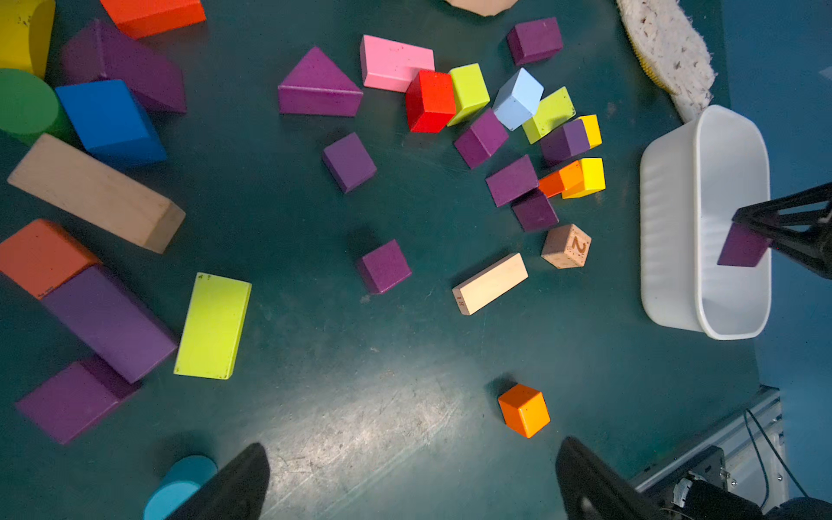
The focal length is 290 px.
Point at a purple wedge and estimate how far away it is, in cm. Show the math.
Position in the image: (319, 86)
Endpoints: (300, 114), (343, 72)
Size in pixels = sqrt((343 - 300)^2 + (114 - 72)^2) = 60 px
Actual size: about 4.1 cm
Distance from the camera = focal length * actual size / size in pixels = 290 * 4.1 / 60 = 19.8 cm
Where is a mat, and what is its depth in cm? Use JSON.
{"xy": [360, 406], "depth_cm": 23.0}
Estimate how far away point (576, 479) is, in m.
0.08
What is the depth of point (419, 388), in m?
0.25
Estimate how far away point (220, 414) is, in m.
0.20
